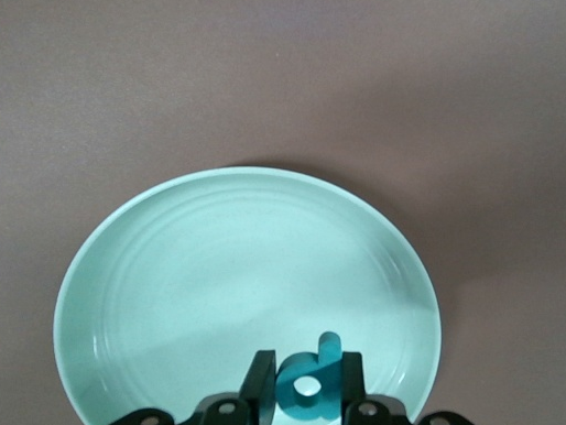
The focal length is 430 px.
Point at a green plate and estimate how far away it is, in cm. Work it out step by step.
Location: (224, 264)
Endpoints: (58, 303), (432, 288)
Apparent span = √((432 − 58)² + (303 − 288)²) = 374 px
Physical span ≈ 18.6 cm
Depth = focal length × physical span / apparent span = 430 × 18.6 / 374 = 21.4 cm
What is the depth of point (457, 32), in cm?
20.9
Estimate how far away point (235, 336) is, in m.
0.240
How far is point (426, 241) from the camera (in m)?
0.238
